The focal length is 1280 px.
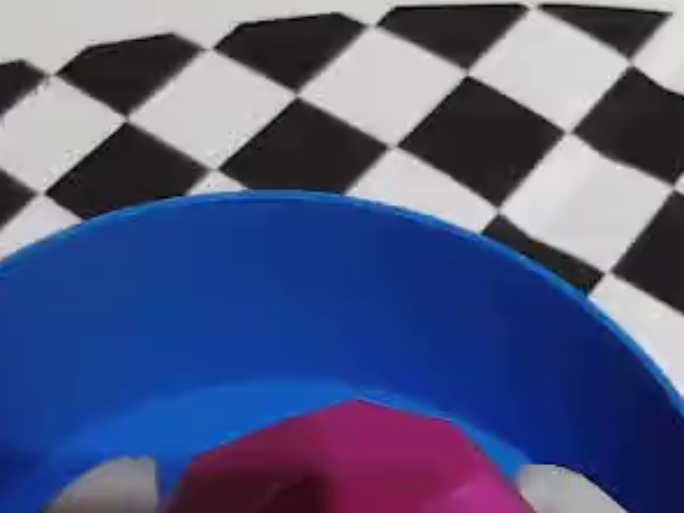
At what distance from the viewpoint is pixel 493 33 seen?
0.22 meters

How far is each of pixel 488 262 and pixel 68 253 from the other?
0.05 metres

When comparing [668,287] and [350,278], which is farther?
[668,287]

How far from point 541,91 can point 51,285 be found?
0.317ft

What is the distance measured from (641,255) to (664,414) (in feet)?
0.21

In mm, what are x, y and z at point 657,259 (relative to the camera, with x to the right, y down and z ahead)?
(48, 0, 188)

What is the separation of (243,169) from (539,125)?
1.92 inches

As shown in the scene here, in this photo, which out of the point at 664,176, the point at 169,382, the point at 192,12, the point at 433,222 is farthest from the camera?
the point at 192,12

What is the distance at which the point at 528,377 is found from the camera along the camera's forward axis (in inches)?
6.13

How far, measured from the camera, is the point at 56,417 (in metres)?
0.17

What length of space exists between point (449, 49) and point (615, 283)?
56 millimetres

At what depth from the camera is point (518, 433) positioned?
167 mm

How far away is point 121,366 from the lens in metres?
0.17

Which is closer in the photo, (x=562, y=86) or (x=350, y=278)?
(x=350, y=278)

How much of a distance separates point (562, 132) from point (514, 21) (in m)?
0.03

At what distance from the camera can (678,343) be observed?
0.18 m

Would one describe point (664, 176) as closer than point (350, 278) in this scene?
No

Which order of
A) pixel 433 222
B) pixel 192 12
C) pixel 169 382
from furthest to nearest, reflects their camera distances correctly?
pixel 192 12 > pixel 169 382 > pixel 433 222

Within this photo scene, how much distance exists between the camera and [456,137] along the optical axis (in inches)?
8.10

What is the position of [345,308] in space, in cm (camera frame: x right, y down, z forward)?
(0.0, 0.7, 16.4)

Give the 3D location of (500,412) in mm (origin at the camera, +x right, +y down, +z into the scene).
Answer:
(21, 21, 166)

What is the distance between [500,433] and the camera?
0.17 meters

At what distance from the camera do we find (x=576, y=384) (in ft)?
0.48
